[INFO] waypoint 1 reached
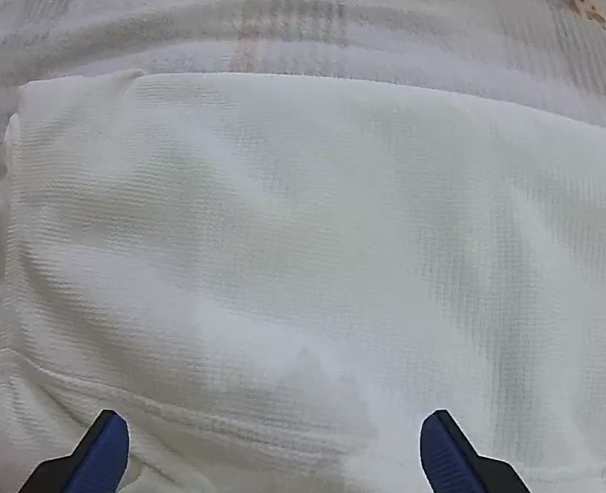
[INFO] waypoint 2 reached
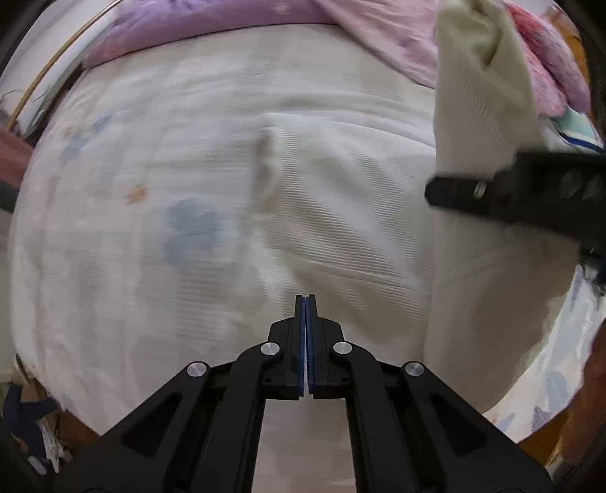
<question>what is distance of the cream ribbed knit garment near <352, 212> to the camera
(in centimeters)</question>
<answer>around 18.4 cm</answer>
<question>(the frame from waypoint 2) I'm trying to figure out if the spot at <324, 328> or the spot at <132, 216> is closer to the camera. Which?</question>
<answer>the spot at <324, 328></answer>
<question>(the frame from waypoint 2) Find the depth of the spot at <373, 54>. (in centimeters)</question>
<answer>around 26.3 cm</answer>
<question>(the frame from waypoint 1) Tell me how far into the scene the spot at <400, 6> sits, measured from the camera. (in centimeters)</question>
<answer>around 29.6 cm</answer>
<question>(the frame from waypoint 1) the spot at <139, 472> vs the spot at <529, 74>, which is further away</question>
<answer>the spot at <529, 74></answer>
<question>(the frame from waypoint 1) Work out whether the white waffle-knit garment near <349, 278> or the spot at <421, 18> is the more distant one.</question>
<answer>the spot at <421, 18></answer>
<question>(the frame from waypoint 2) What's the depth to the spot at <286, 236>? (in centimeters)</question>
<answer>around 19.0 cm</answer>
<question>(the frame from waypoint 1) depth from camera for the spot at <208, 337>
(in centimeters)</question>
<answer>around 20.4 cm</answer>
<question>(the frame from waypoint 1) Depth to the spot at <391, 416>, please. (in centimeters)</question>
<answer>around 19.5 cm</answer>
